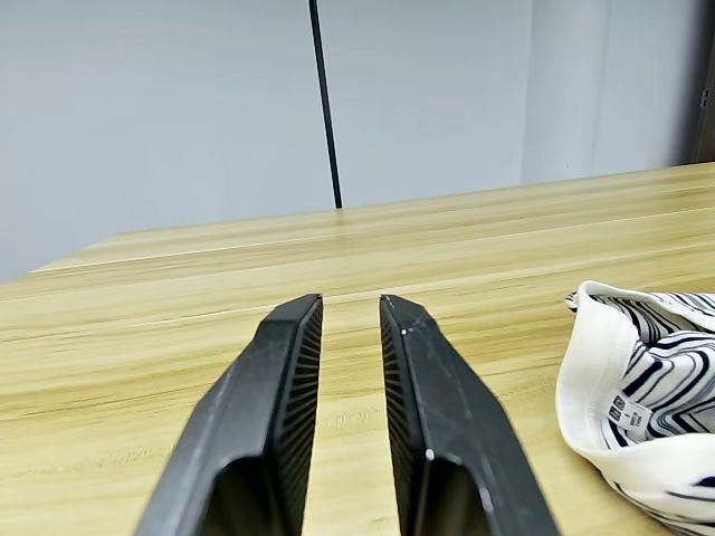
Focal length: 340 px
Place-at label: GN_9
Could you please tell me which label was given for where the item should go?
The label is GN_9
How far does the camera sit from the small white label located at [627, 411]? Answer in centimeters. No need to be exact.
14 centimetres
Say the depth of the spot at [182, 326]. Answer in centimeters. No need to be exact.
30 centimetres
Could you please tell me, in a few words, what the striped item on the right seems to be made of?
Soft fabric
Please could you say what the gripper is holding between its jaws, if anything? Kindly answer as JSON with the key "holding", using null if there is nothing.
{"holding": null}
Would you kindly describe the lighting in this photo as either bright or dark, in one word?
Bright
Give the depth of the spot at [545, 19] relative to the camera. Answer in centimeters. No need to be exact.
90 centimetres
does the spot at [97, 413] sit closer to the lens than the spot at [175, 319] does
Return a boolean.
true
